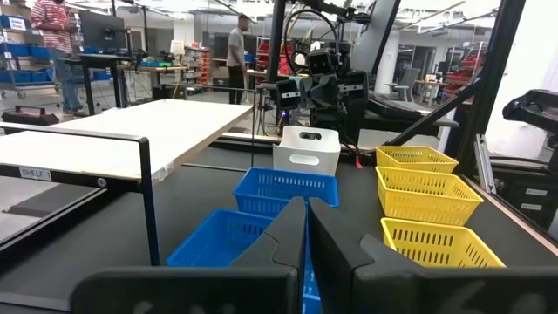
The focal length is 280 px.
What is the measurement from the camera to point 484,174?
2.148ft

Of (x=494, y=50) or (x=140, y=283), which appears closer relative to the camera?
(x=140, y=283)

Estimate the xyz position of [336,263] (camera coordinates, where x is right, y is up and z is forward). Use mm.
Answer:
(14, -26, 69)

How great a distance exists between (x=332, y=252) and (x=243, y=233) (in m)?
0.332

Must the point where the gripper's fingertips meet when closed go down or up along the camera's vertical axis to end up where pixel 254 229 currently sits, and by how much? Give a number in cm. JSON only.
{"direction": "down", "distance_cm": 7.6}

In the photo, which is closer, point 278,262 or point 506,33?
point 278,262

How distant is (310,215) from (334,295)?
26 mm

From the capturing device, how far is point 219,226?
0.384 metres

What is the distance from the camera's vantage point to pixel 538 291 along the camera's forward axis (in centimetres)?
3.5

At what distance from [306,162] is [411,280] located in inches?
21.10

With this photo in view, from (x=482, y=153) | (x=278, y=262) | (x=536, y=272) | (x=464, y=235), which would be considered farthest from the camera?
(x=482, y=153)

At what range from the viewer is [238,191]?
0.443 metres

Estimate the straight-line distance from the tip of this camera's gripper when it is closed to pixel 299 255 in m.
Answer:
0.048

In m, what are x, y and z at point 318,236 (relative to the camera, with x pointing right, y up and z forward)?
(0.011, -0.023, 0.085)

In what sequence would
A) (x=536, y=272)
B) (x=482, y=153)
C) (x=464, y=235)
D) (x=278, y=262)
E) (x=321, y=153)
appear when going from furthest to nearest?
(x=482, y=153) → (x=321, y=153) → (x=464, y=235) → (x=278, y=262) → (x=536, y=272)

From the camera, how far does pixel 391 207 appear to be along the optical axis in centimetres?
51.7

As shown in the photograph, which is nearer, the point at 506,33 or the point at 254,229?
the point at 254,229

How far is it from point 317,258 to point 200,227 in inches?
11.34

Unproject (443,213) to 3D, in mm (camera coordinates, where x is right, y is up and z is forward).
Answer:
(292, -97, 506)

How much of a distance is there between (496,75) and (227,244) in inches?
26.97

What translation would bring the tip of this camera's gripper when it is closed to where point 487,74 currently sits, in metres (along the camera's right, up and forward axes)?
(0.461, 0.213, 0.528)

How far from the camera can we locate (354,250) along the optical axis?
0.065 meters

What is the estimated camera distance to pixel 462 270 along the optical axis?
36 mm

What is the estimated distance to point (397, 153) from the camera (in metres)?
0.746

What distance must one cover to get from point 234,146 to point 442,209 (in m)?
0.506

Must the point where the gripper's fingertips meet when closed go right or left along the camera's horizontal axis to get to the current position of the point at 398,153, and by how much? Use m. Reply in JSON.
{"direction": "right", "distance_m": 0.301}

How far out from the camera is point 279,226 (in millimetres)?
79
